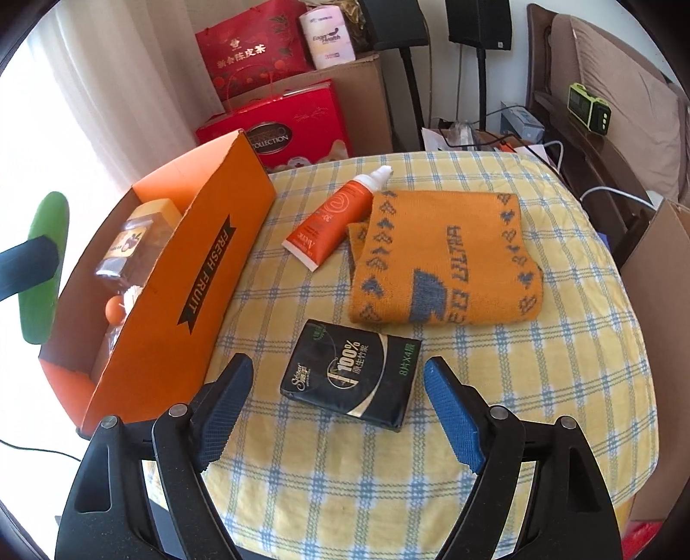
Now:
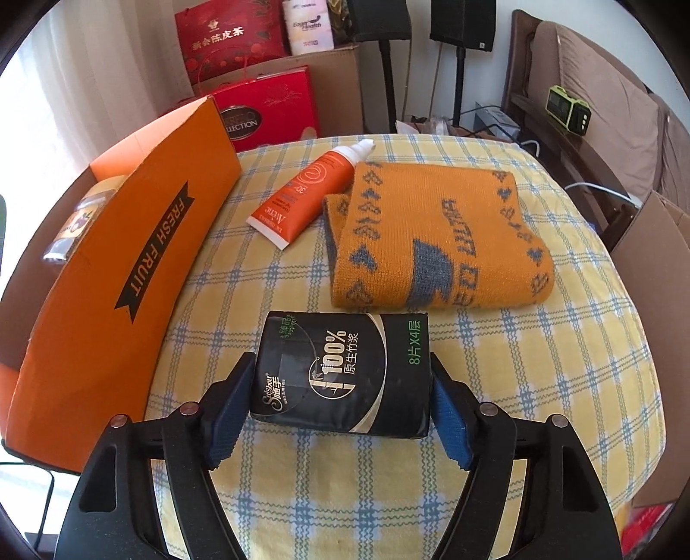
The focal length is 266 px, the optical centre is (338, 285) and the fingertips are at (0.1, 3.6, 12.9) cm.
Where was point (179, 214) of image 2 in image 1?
[224, 243]
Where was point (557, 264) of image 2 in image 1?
[558, 280]
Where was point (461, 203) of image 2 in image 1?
[464, 229]
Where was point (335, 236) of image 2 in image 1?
[355, 262]
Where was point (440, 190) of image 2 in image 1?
[445, 217]
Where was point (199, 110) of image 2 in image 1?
[233, 146]
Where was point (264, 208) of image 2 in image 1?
[297, 233]
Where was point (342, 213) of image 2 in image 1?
[362, 241]
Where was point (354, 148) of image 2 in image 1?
[373, 176]
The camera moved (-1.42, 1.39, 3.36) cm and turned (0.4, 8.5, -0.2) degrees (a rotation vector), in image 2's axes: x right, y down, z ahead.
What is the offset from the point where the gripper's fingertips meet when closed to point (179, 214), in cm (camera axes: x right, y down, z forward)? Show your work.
Same point in image 1: (224, 243)
Lens distortion: too large to triangulate
Depth: about 14.7 cm
Right of the camera: about -10.4 cm
Down from the camera: about -4.7 cm
From the fingertips = (right, down, depth) - fingertips = (-10.4, -4.7, 14.7) - (0.1, 3.6, 12.9) = (-10.5, -8.3, 1.8) cm
Between the fingers? no
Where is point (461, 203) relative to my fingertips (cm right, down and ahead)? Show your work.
Same point in image 1: (464, 229)
Lens distortion: significant, but it mostly cancels in the depth
With the camera's turn undone = (464, 229) rotated by (-0.4, -8.5, 0.2) degrees = (419, 234)
Parallax in x = 419 - 461 = -42 px
Pixels from centre = 419 - 338 = 81 px
Depth = (focal length * move right - pixels from centre * move ahead) / parallax = (266 * (-1.42) - 81 * 3.36) / (-42) = (-377.72 - 272.16) / (-42) = -649.88 / (-42) = 15.5 cm
Right of the camera: about 8.1 cm
Down from the camera: about -5.4 cm
From the fingertips = (right, down, depth) - fingertips = (8.1, -5.4, 15.5) - (0.1, 3.6, 12.9) = (8.0, -9.0, 2.6) cm
Between the fingers? no
